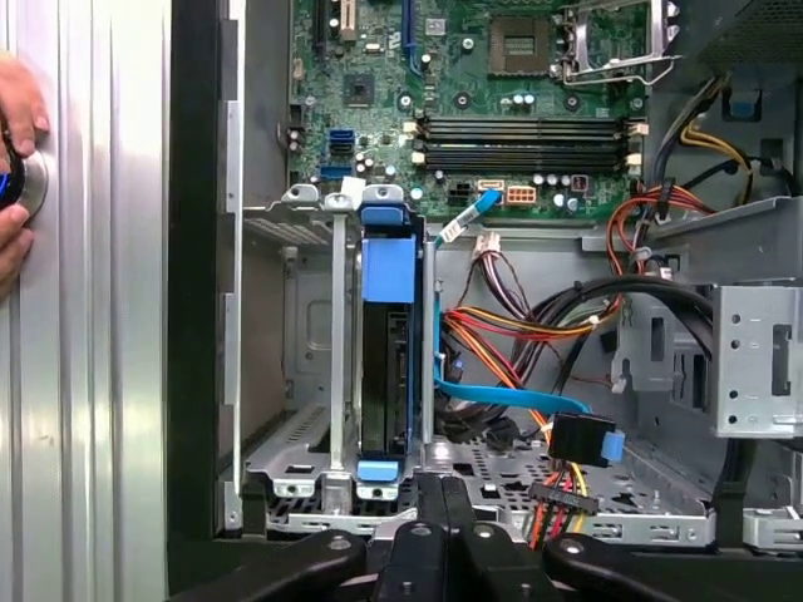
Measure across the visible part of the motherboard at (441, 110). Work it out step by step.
Actual size ≈ 24.6 cm
Opposite edges: (290, 110), (645, 110)
Size in pixels = 645 - 290 = 355 px
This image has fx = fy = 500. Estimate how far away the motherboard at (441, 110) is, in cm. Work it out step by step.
Distance from the camera = focal length · actual size / size in pixels = 500 · 24.6 / 355 = 34.6 cm
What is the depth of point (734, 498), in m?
0.19
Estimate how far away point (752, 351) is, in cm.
19.7
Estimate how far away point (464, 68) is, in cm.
34.4
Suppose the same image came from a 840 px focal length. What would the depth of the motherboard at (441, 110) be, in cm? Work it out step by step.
Distance from the camera = focal length · actual size / size in pixels = 840 · 24.6 / 355 = 58.2 cm
